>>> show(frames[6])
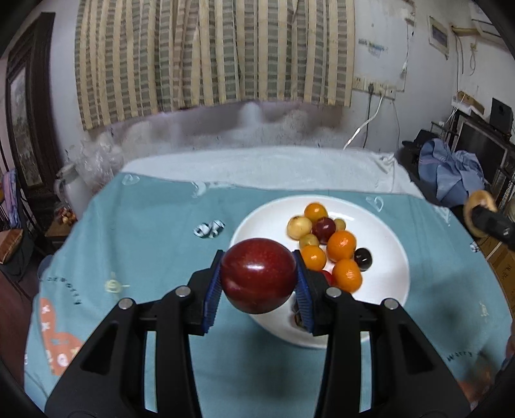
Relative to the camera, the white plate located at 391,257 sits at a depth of 9.5 inches.
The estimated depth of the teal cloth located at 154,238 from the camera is 11.8 inches.
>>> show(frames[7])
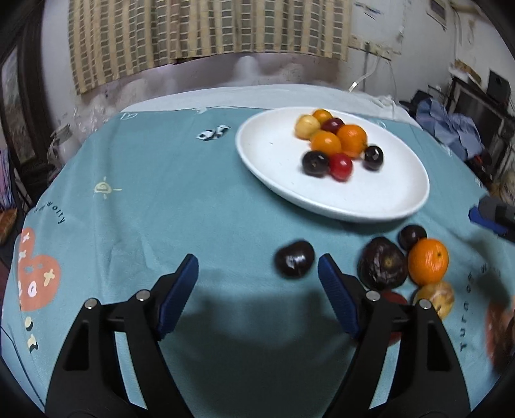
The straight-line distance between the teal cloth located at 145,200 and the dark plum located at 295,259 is 6.6 inches.
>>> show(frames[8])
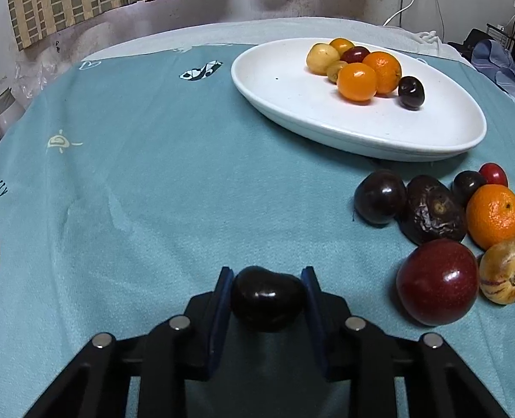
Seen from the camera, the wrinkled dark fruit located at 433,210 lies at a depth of 4.8 inches.
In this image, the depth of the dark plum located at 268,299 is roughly 3.8 inches.
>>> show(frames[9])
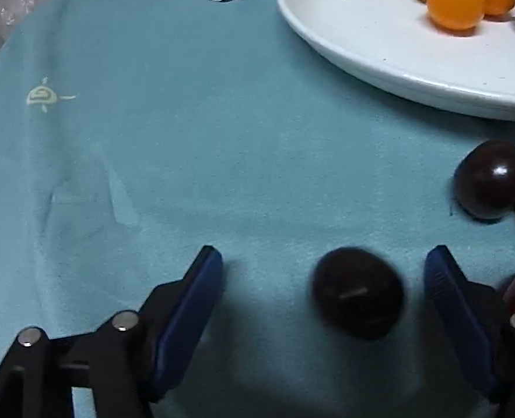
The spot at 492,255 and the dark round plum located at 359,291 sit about 2.2 inches from each other.
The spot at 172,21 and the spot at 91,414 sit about 10.7 inches from each other.
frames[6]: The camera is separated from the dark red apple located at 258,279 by 3.4 inches.
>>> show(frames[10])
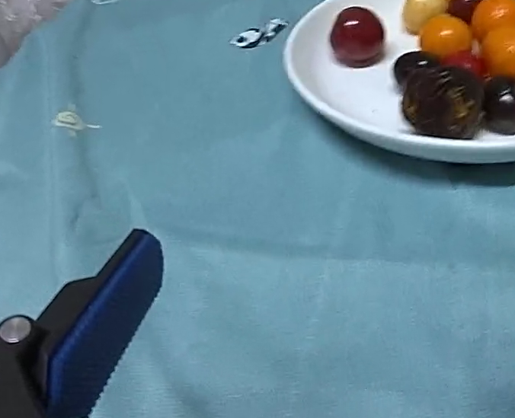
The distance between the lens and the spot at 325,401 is 6.9 inches.
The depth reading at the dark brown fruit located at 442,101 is 8.6 inches.
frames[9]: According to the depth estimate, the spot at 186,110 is 7.5 inches from the camera.
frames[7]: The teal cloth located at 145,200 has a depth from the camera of 7.7 inches.
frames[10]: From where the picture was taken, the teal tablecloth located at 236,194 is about 10.5 inches away.
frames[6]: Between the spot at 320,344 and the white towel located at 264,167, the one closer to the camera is the spot at 320,344.
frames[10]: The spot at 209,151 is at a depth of 11.8 inches.
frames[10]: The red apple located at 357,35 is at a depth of 11.9 inches.
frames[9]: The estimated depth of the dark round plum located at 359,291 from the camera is 4.3 inches.
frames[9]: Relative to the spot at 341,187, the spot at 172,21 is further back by 4.5 inches.
